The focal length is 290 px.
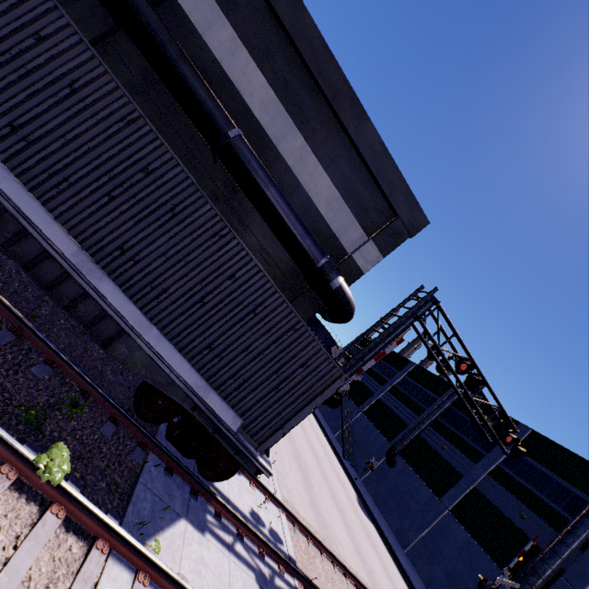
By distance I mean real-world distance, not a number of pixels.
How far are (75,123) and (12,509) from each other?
18.9ft

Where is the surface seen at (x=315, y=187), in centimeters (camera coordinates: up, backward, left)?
(399, -1095, -77)

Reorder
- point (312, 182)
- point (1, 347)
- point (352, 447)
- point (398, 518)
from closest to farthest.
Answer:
point (1, 347), point (312, 182), point (398, 518), point (352, 447)

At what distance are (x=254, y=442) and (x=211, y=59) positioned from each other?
38.0 ft

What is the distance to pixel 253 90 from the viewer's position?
10.1 metres

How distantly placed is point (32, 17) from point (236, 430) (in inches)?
321

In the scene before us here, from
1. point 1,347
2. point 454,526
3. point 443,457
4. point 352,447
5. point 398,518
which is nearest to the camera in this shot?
point 1,347

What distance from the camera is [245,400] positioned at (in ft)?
21.1

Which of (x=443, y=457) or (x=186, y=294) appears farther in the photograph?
(x=443, y=457)

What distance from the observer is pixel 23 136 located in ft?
16.4

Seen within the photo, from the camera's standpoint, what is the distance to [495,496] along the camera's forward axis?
2334 centimetres

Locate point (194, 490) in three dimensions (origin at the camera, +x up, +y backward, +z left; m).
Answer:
(-4.17, -6.28, 2.13)

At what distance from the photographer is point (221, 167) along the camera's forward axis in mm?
10133

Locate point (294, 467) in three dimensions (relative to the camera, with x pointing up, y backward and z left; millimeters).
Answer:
(-8720, -14883, 23)

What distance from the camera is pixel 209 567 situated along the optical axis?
206 inches

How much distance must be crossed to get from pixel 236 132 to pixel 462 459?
32.2 m

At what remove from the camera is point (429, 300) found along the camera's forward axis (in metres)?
10.9

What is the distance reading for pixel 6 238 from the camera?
198 inches

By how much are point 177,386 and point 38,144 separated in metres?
4.97

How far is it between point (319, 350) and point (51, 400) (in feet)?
16.4

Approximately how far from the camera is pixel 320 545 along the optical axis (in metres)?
10.1

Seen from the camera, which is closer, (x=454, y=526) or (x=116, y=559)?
(x=116, y=559)

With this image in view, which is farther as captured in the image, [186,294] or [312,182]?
[312,182]
